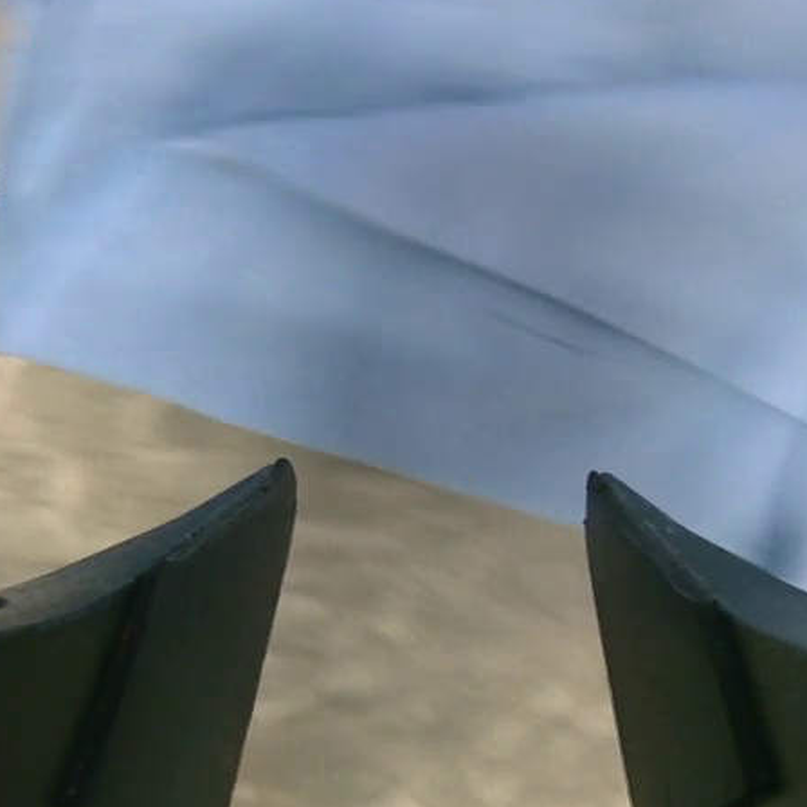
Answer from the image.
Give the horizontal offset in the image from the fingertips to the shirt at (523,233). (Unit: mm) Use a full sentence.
Centering the tool tip on the shirt at (523,233) calls for a sideways translation of 19 mm to the right.

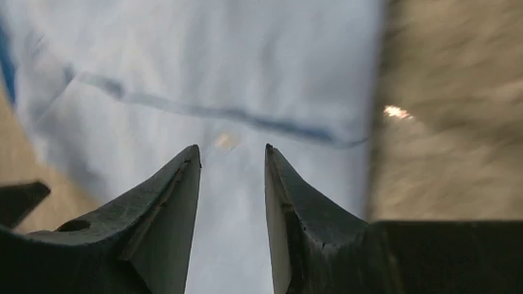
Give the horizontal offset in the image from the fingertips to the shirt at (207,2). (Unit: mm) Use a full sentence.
Centering the tool tip on the shirt at (207,2) calls for a sideways translation of 16 mm to the left.

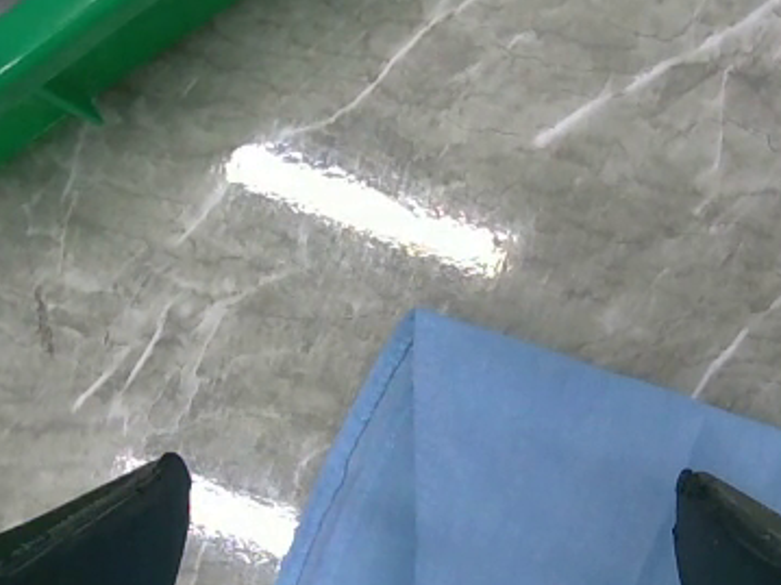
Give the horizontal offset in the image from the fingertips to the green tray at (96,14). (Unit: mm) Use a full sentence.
Centering the tool tip on the green tray at (96,14) calls for a sideways translation of 70 mm to the left.

